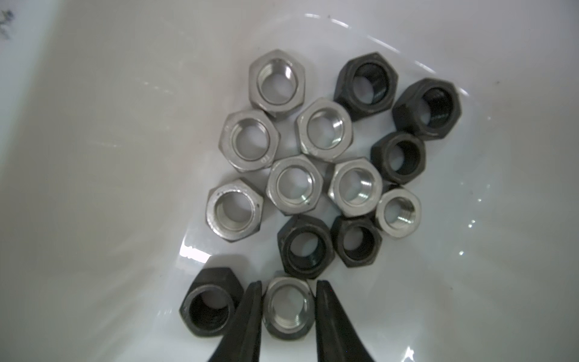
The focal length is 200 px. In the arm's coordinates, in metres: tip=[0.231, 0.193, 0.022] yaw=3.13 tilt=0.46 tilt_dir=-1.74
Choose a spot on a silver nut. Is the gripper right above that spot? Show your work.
Silver nut: at (288, 309)
Spot straight below the gripper: (286, 287)
Gap right in the image ≈ 0.001 m
Gap up in the image ≈ -0.011 m
Image right, in the arm's axes = (cos(yaw), sin(yaw)) = (cos(3.13), sin(3.13)) = (-1.000, 0.012)
Image up, in the arm's axes = (-sin(yaw), cos(yaw)) = (-0.012, -1.000)
Move = gap right × image right + gap up × image up = 0.001 × (-1.000, 0.012) + (-0.011) × (-0.012, -1.000) = (-0.001, 0.011) m
Goal = tip + move = (0.231, 0.193) + (-0.001, 0.011) = (0.230, 0.204) m
Distance to move = √((-0.001)² + 0.011²) = 0.011 m
Lined up (within 0.02 m)? 0.011 < 0.02, so yes
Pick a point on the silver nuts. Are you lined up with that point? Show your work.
Silver nuts: at (249, 139)
Spot straight below the gripper: (286, 287)
Gap right in the image ≈ -0.019 m
Gap up in the image ≈ 0.068 m
Image right, in the arm's axes = (cos(yaw), sin(yaw)) = (cos(3.13), sin(3.13)) = (-1.000, 0.012)
Image up, in the arm's axes = (-sin(yaw), cos(yaw)) = (-0.012, -1.000)
Move = gap right × image right + gap up × image up = -0.019 × (-1.000, 0.012) + 0.068 × (-0.012, -1.000) = (0.018, -0.068) m
Goal = tip + move = (0.231, 0.193) + (0.018, -0.068) = (0.249, 0.125) m
Distance to move = √(0.018² + (-0.068)²) = 0.070 m
Lined up (within 0.02 m)? 0.070 ≥ 0.02, so no
